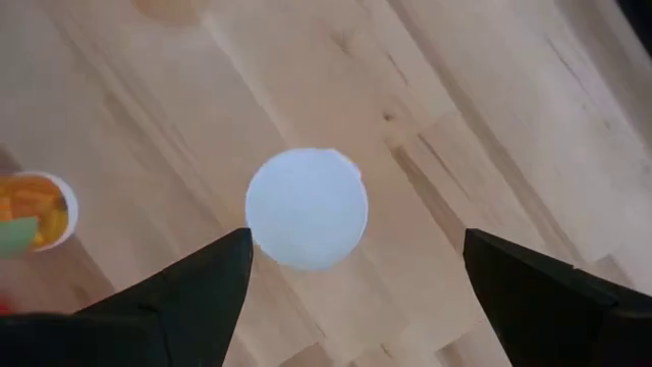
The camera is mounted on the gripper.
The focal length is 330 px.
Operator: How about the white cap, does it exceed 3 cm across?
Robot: Yep
